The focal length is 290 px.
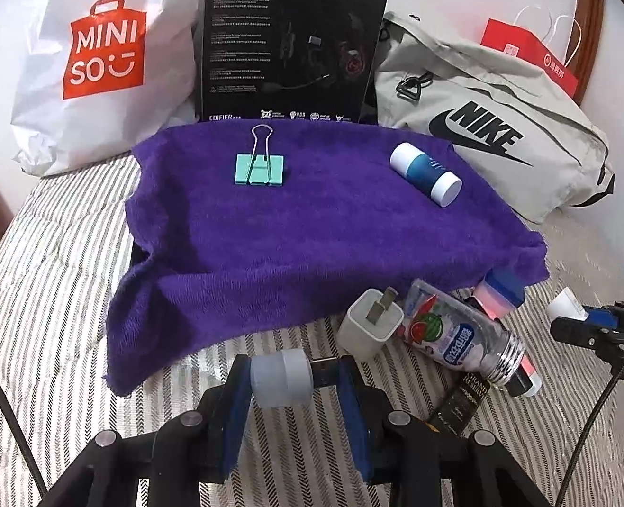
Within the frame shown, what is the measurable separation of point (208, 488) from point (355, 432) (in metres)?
0.084

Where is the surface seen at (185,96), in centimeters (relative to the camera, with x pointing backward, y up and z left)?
(-28.7, 19.2, 14.5)

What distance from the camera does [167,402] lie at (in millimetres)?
120

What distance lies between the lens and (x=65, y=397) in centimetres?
10.4

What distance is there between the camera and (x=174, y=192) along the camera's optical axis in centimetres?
20.9

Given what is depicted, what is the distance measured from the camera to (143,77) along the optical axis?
21.0 centimetres

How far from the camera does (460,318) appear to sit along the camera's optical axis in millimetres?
141

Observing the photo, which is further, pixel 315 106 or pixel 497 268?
pixel 315 106

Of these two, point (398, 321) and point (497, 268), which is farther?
point (497, 268)

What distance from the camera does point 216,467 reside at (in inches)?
2.08

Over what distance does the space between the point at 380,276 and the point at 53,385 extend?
206mm

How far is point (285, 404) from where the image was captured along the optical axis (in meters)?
0.103

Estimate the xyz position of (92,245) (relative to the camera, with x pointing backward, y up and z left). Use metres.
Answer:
(-0.183, 0.012, 0.172)

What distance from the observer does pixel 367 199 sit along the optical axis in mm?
259

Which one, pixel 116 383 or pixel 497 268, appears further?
pixel 497 268

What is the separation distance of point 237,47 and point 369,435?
36.5cm

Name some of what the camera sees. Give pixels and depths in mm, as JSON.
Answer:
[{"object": "white plug adapter", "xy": [370, 328], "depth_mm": 142}, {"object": "blue-and-white bottle", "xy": [425, 174], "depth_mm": 270}, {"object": "striped bedcover", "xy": [62, 264], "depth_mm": 167}, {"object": "mint-green binder clip", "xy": [259, 169], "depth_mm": 245}, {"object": "small translucent grey cap-like cylinder", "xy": [282, 377], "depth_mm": 99}]

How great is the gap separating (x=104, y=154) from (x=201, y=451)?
329 millimetres
